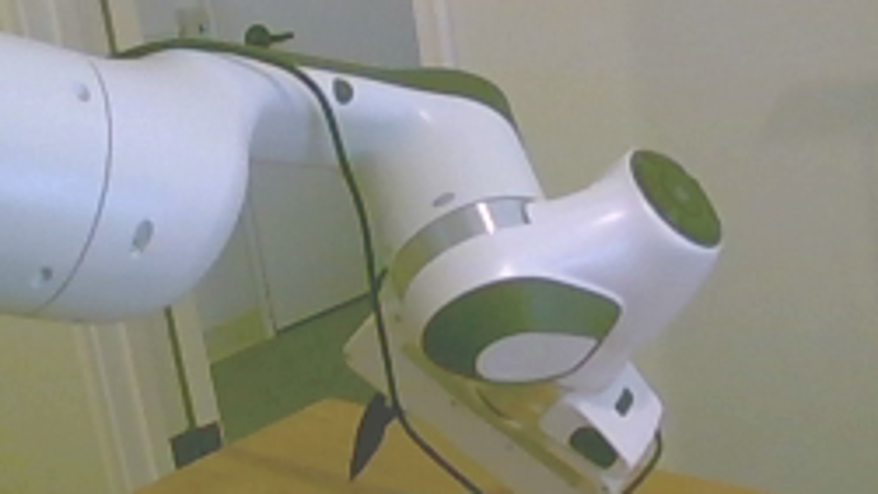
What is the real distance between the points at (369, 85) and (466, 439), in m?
0.27
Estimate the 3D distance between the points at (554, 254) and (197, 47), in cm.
20.3
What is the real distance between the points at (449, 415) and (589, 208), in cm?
21.8
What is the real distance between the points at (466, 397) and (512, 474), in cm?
5.9
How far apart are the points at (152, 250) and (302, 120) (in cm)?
17.2
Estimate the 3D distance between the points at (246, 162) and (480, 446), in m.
0.36
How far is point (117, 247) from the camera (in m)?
0.52
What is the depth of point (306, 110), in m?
0.69
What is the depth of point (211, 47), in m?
0.64
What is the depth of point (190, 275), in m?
0.56
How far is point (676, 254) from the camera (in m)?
0.73
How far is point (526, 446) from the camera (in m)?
0.87
